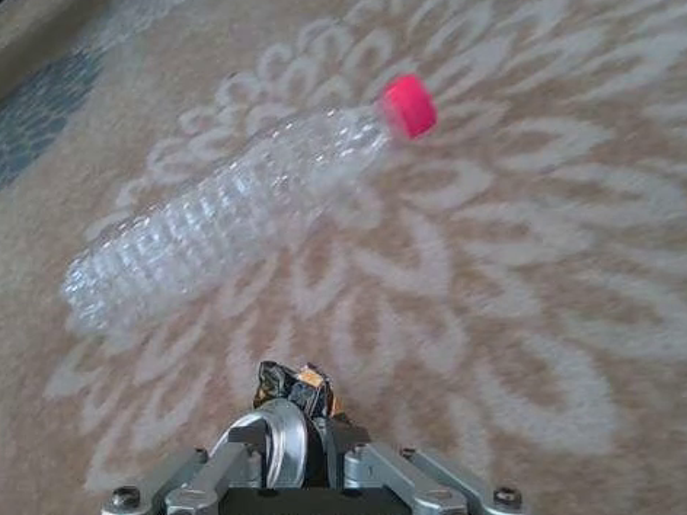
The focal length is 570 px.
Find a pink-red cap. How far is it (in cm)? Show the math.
Location: (408, 105)
Edges: (393, 80), (424, 133)
Apparent size = √((424 - 393)² + (133 - 80)²) = 61 px
Real size ≈ 3.2 cm
Depth = focal length × real size / apparent size = 570 × 3.2 / 61 = 29.9 cm
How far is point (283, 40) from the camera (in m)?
0.518
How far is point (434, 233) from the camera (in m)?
0.290
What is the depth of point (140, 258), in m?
0.319
